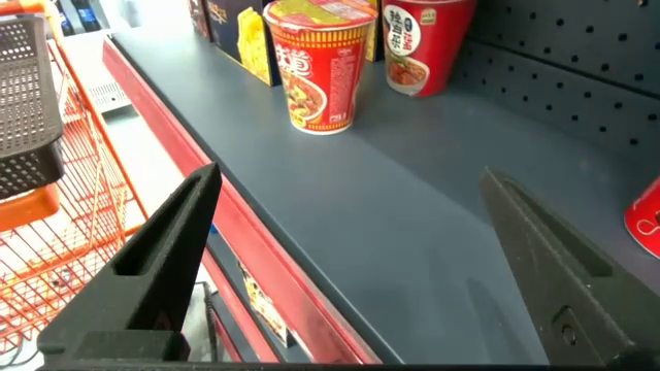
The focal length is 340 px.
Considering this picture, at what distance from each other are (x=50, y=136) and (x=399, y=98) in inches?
17.30

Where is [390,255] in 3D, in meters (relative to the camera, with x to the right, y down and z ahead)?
(0.045, 0.052, 0.243)

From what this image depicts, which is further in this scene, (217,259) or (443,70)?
(217,259)

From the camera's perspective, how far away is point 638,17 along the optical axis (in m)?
0.276

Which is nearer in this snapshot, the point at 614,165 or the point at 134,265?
the point at 134,265

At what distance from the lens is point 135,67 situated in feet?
1.537

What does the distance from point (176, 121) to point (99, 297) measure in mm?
323

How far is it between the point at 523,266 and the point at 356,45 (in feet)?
0.785

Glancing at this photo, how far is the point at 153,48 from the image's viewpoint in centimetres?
50.3

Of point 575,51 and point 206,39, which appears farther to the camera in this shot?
point 206,39

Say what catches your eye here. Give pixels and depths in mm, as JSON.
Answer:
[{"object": "grey shelf board", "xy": [414, 237], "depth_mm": 253}]

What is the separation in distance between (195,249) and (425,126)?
0.299 m

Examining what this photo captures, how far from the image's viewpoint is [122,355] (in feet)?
0.196

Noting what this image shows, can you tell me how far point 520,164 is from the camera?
0.304m

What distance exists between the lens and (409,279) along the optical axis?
0.750 feet

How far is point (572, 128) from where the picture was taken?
34.4 centimetres

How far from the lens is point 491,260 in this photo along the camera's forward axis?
0.777 ft

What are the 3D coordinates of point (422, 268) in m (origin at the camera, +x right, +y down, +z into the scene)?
(0.066, 0.060, 0.234)
